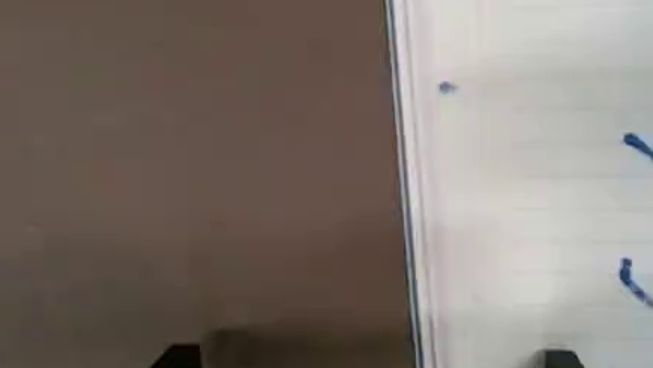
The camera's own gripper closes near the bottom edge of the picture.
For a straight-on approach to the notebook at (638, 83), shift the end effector 6.3 cm right and 7.2 cm up.
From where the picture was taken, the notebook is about 13.6 cm away.
